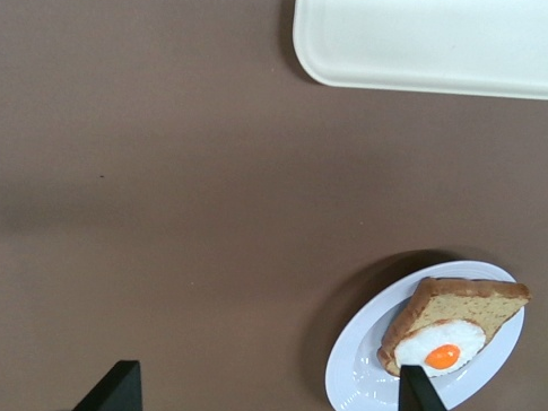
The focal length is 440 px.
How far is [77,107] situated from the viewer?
0.286m

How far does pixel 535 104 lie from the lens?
14.30 inches

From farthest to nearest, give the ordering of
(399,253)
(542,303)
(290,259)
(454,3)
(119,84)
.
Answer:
(542,303) → (399,253) → (290,259) → (454,3) → (119,84)

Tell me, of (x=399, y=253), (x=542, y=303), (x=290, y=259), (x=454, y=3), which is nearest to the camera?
(x=454, y=3)

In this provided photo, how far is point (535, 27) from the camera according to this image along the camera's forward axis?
0.329 meters

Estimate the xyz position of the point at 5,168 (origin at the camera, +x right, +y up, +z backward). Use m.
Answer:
(-0.173, 0.023, -0.292)

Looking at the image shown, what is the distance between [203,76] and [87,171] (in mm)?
102

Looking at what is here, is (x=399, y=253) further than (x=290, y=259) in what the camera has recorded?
Yes

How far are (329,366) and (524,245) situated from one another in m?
0.238

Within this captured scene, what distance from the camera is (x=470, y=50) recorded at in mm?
325

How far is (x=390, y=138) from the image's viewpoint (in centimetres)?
34.6

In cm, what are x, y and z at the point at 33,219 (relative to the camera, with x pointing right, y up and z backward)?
(-16.6, -1.0, -31.0)

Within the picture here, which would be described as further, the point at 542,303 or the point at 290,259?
the point at 542,303

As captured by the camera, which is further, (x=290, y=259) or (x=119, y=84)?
(x=290, y=259)

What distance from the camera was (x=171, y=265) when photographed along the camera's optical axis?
351mm

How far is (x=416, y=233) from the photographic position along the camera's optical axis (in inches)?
15.54

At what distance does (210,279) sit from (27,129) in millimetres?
170

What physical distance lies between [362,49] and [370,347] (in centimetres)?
28.5

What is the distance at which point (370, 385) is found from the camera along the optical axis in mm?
443

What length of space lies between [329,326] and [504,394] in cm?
31.1

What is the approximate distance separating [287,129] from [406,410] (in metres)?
0.226

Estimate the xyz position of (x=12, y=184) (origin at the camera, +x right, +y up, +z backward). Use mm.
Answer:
(-172, 13, -297)

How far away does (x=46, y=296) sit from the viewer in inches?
13.32
